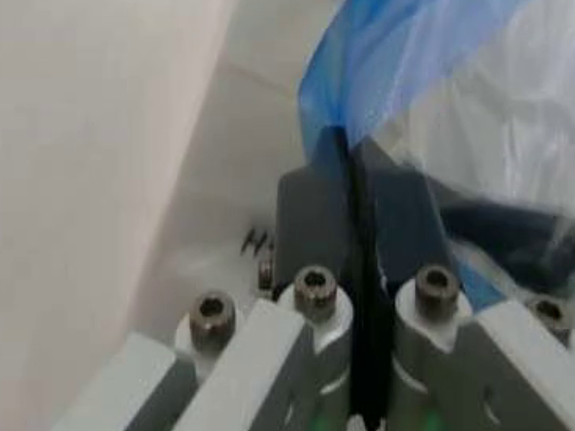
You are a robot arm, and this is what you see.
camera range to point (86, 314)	350 mm
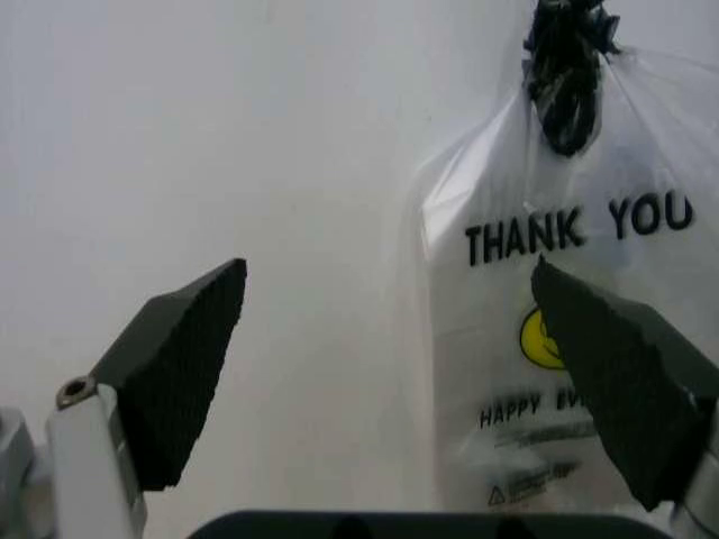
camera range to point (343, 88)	371 mm
